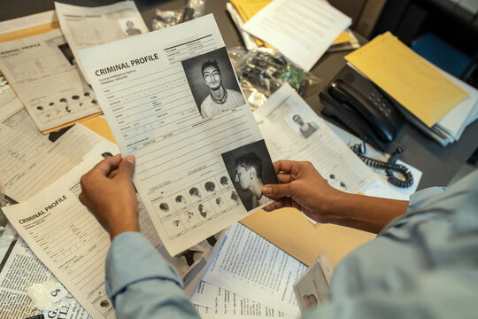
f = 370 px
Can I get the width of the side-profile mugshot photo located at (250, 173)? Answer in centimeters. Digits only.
6.7
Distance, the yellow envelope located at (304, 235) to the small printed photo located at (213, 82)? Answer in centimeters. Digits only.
30.4
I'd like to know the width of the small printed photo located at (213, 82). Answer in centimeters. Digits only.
6.9
